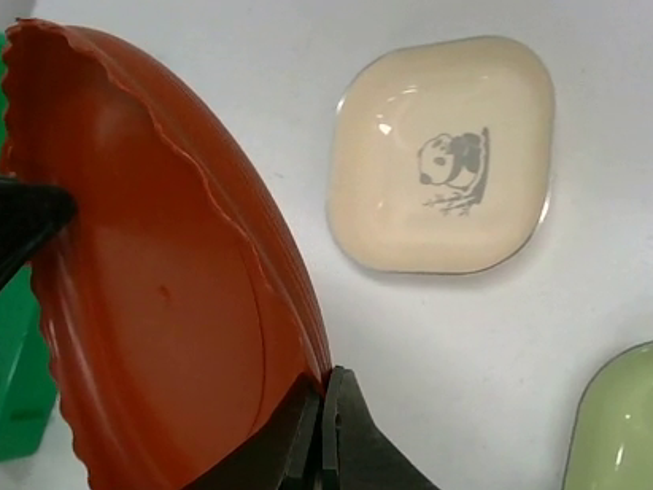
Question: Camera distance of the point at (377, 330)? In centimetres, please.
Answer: 41.9 cm.

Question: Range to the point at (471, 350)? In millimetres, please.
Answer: 382 mm.

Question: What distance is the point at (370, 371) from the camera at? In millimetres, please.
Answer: 416 mm.

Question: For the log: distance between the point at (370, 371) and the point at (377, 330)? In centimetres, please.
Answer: 2.8 cm.

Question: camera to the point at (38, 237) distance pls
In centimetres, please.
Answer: 23.4 cm.

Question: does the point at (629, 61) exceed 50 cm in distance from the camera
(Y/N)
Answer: N.

